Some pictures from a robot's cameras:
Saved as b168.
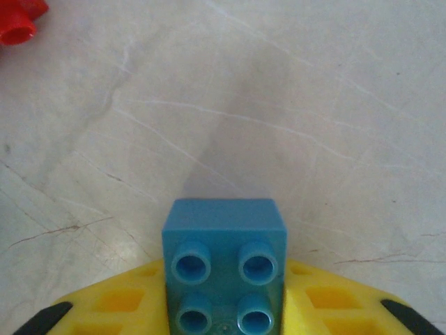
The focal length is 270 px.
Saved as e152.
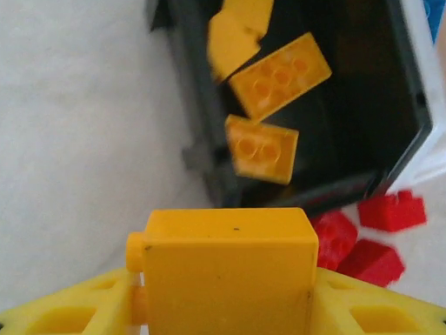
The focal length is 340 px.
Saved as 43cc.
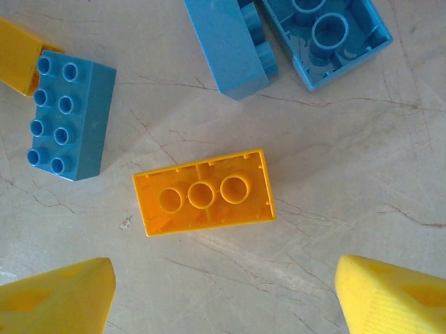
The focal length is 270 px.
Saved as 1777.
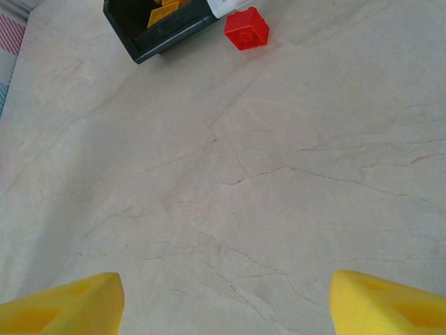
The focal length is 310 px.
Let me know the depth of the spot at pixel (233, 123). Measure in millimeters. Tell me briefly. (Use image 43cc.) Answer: I'd estimate 139 mm.
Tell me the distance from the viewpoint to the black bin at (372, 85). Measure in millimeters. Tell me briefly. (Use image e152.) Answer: 198 mm from the camera.
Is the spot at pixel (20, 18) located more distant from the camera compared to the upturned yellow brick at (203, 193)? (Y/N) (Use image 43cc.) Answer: Y
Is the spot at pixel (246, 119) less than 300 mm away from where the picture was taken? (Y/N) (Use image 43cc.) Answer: Y
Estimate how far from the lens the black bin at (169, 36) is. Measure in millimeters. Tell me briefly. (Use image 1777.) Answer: It's roughly 338 mm from the lens.
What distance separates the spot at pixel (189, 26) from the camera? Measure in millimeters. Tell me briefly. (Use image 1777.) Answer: About 324 mm from the camera.
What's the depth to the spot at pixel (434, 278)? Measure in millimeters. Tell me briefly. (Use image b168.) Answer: I'd estimate 91 mm.
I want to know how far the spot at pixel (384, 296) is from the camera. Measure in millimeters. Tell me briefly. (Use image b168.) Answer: Maybe 63 mm.
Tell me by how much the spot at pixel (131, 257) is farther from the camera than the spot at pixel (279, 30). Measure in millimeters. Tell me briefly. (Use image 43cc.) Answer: Around 61 mm deeper.
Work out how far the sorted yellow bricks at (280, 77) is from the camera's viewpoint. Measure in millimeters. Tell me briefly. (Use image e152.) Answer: Roughly 211 mm.
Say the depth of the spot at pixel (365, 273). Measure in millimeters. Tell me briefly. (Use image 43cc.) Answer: About 76 mm from the camera.
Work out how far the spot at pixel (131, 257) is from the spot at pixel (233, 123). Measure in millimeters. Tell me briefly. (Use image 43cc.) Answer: Roughly 102 mm in a straight line.
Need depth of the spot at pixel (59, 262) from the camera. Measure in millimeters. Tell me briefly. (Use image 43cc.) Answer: Estimated at 181 mm.
